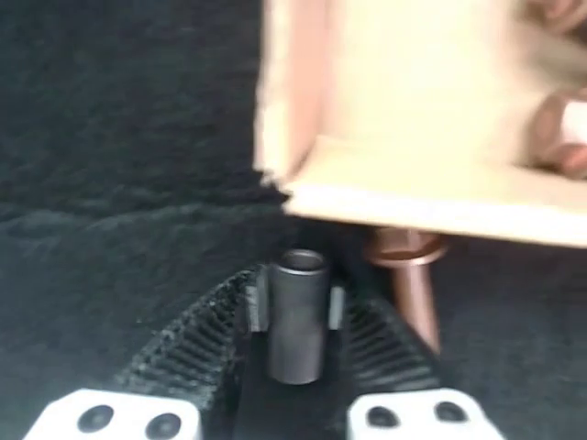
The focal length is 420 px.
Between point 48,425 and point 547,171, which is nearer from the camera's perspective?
point 48,425

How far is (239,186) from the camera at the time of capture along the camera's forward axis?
12.8cm

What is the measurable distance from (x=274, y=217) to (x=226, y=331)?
1.61 inches

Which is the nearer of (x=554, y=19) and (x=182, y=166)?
(x=554, y=19)

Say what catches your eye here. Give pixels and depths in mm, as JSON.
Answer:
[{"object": "copper bolt", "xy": [410, 280], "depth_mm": 117}, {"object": "dark sleeve", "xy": [296, 323], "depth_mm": 118}]

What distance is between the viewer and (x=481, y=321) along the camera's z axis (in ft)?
0.414

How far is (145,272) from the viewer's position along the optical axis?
0.146m

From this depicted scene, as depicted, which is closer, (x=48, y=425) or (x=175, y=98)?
(x=48, y=425)

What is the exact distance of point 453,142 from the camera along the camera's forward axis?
113mm

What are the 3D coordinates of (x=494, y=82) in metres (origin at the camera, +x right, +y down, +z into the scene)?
(0.053, -0.034, 0.107)

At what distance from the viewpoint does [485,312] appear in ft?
0.410

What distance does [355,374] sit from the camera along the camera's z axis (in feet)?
0.295

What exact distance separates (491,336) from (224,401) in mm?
83

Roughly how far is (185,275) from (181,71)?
0.066 meters

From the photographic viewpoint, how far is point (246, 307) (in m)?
0.116

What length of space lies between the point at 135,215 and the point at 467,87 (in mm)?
108

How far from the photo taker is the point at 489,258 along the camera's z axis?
12.1cm

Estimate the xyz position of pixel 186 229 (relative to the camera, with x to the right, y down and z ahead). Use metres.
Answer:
(-0.034, 0.005, 0.137)
